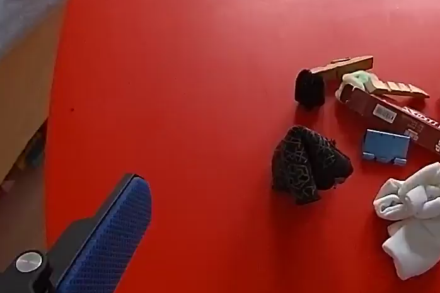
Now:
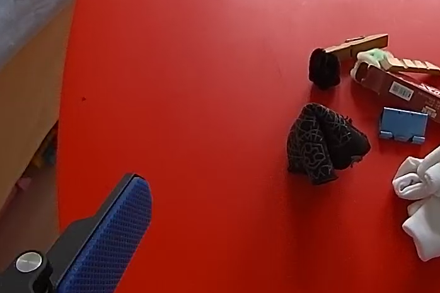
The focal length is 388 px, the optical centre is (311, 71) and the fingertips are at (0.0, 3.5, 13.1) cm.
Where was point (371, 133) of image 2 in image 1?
[354, 155]
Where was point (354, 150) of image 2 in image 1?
[337, 172]
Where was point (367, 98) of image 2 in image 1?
[351, 120]
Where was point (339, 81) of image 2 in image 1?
[324, 102]
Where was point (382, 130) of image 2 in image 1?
[364, 151]
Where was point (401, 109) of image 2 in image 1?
[383, 131]
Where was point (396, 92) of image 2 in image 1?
[380, 115]
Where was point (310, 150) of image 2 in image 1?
[295, 171]
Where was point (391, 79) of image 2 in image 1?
[374, 101]
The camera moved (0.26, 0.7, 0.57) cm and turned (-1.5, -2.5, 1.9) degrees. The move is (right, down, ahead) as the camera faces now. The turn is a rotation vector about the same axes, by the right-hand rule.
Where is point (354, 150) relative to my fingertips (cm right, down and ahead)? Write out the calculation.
In image 1: (337, 172)
Lens distortion: too large to triangulate
Estimated depth ≈ 20.3 cm
Right of the camera ≈ 2.3 cm
Down from the camera ≈ 4.3 cm
From the fingertips = (right, down, depth) - fingertips = (2.3, 4.3, 20.3) - (0.0, 3.5, 13.1) = (2.3, 0.8, 7.2) cm
Between the fingers? no
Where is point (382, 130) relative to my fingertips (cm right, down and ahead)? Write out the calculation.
In image 1: (364, 151)
Lens distortion: small
Without the rotation = (364, 151) rotated by (1.5, 2.5, -1.9) degrees = (384, 139)
Shift in y = 139 - 130 = 9 px, too small to triangulate
Estimated depth ≈ 25.8 cm
Right of the camera = (x - centre x) × depth / focal length = (382 - 311) × 25.8 / 388 = 4.7 cm
Down from the camera = (y - centre y) × depth / focal length = (130 - 71) × 25.8 / 388 = 3.9 cm
From the fingertips = (right, down, depth) - fingertips = (4.7, 3.9, 25.8) - (0.0, 3.5, 13.1) = (4.7, 0.4, 12.7) cm
Between the fingers? no
